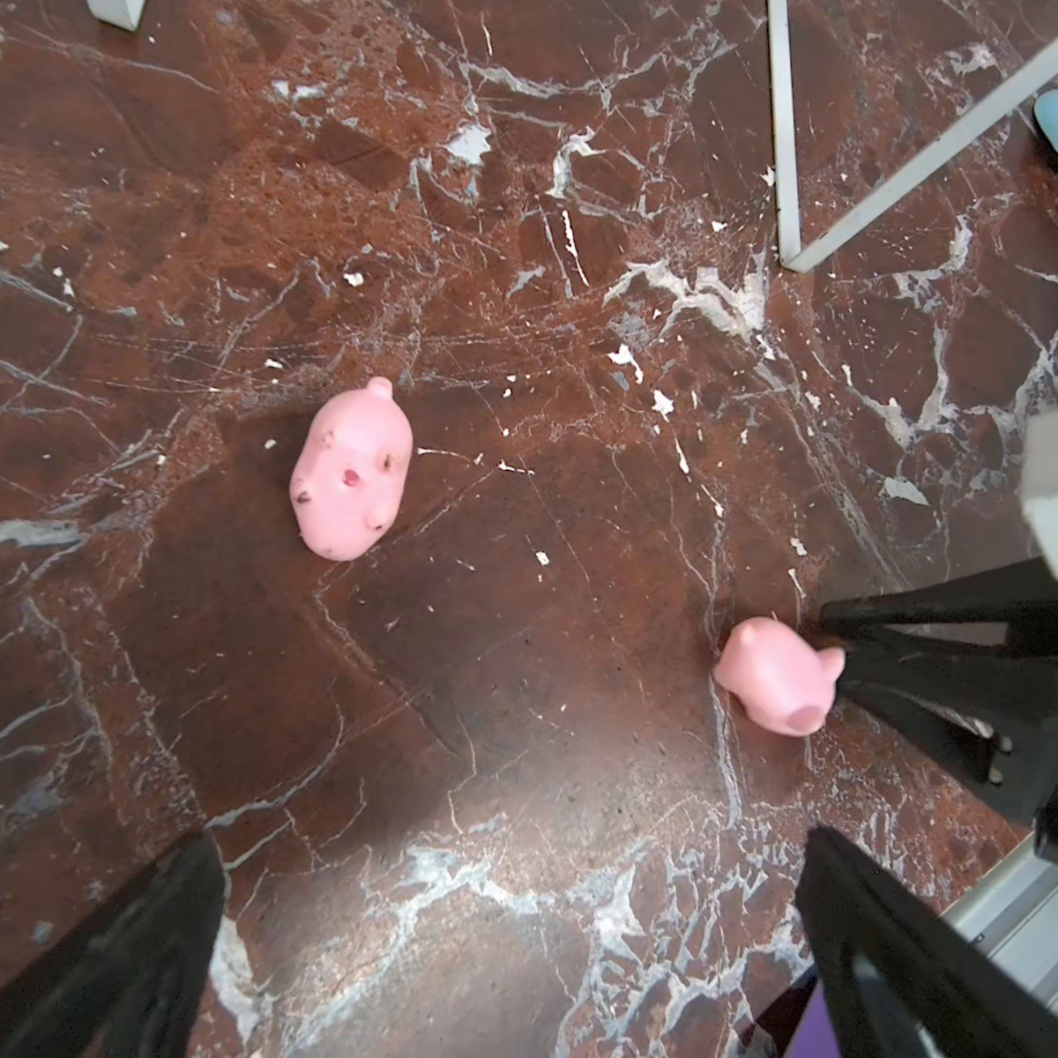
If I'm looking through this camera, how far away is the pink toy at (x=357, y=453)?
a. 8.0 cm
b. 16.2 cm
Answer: b.
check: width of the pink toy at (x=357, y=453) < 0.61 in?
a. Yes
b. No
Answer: b.
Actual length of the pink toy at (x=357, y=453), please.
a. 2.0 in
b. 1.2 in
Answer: a.
